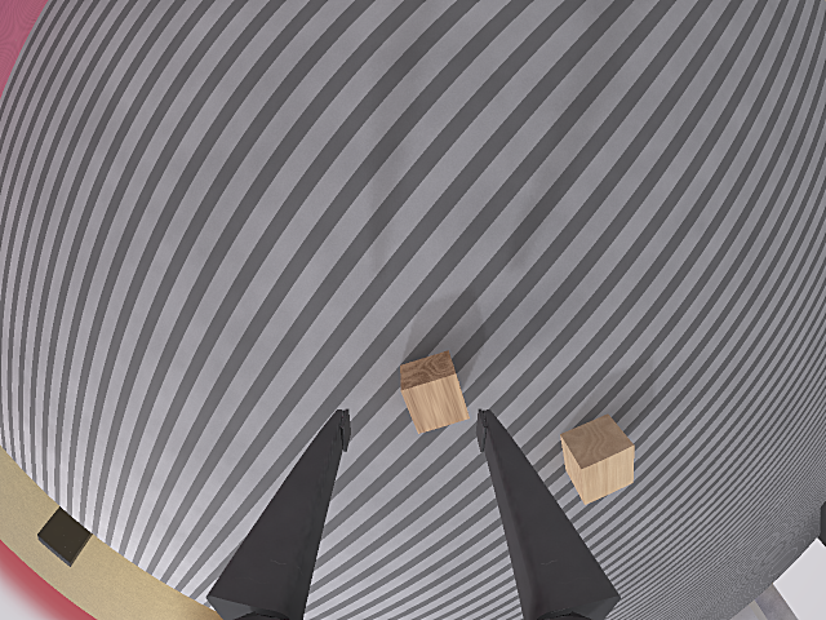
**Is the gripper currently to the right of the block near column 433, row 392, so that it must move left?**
no

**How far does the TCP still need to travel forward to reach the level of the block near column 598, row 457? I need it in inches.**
0.8in from the fingertips.

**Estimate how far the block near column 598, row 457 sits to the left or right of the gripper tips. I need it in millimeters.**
Around 118mm right.

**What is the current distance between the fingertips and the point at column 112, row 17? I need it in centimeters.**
About 32.6cm straight-line.

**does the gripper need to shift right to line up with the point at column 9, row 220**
no

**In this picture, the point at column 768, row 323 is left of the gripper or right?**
The answer is right.

